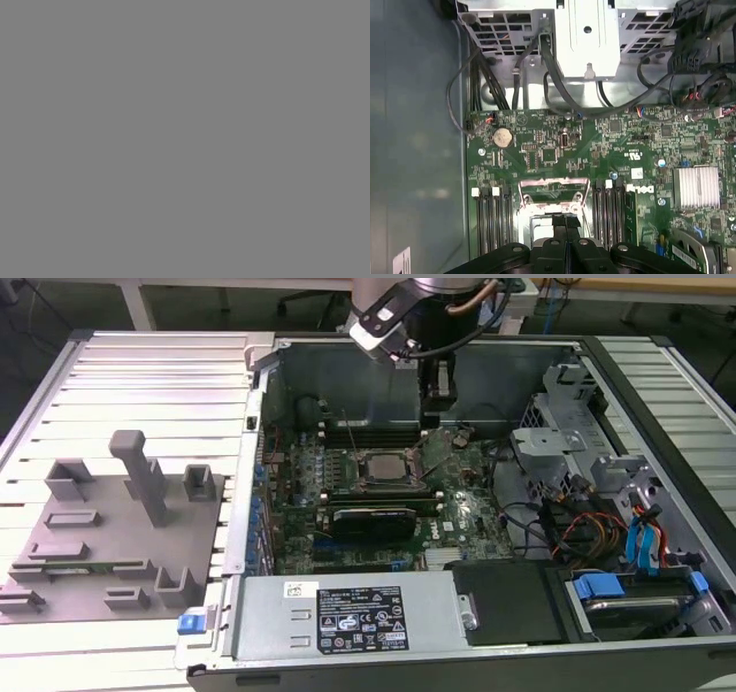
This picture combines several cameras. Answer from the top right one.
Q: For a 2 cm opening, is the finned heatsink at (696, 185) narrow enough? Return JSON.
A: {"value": false}
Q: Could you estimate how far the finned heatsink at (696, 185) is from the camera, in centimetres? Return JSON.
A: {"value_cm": 24.5}
